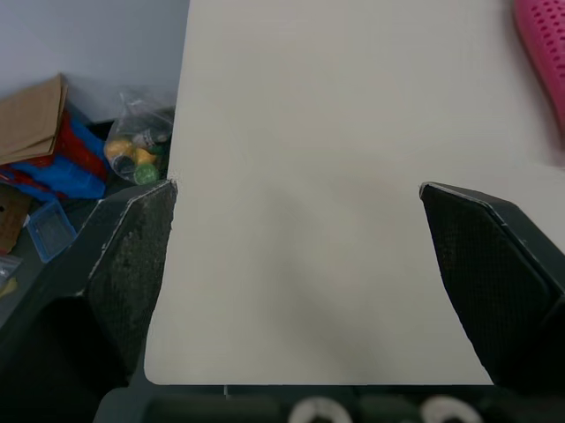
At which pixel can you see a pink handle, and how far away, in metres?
[543,52], 0.184 metres

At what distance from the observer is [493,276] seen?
6.7cm

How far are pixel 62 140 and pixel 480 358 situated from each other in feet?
3.25

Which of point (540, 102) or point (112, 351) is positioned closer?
point (112, 351)

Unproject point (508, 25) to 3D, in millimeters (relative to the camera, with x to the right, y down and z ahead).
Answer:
(135, -110, 204)

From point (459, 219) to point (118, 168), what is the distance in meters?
1.02

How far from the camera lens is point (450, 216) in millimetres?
84

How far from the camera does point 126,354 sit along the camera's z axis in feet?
0.21

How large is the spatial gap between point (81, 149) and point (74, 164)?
44 millimetres

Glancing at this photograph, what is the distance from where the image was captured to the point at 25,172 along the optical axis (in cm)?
87.1

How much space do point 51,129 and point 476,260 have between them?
37.37 inches

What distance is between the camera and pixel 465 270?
76mm

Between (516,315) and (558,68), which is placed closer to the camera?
(516,315)

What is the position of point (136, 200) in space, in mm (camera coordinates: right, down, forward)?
(-30, -2, 72)

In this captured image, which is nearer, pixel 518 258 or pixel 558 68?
pixel 518 258

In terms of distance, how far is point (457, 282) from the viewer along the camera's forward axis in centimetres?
7.9

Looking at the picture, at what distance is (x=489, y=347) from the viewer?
0.223 feet

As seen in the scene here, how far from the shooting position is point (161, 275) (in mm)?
86
